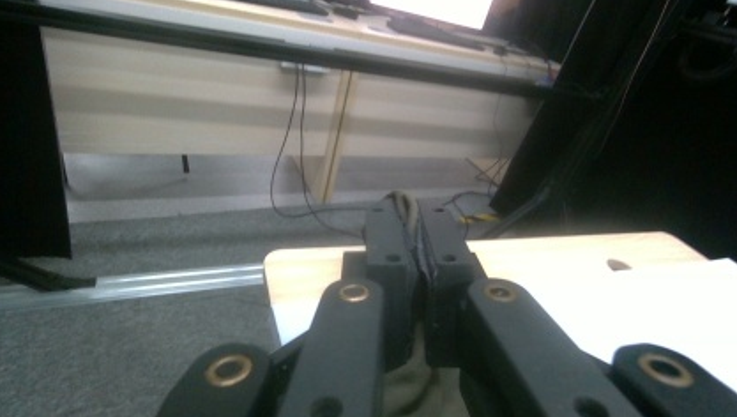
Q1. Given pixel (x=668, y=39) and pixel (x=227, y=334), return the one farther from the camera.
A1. pixel (x=668, y=39)

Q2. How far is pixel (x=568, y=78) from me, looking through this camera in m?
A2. 1.42 m

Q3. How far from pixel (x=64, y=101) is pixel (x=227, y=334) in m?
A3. 0.80 m

